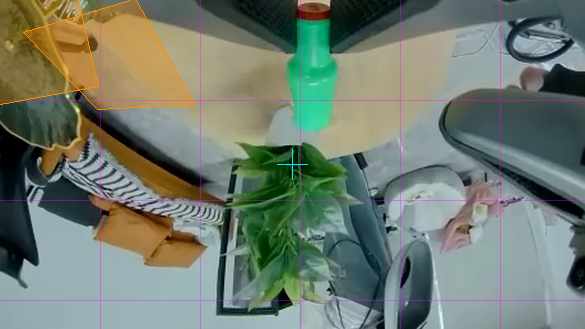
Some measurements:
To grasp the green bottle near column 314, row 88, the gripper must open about 32mm.
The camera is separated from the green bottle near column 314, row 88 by 123mm.
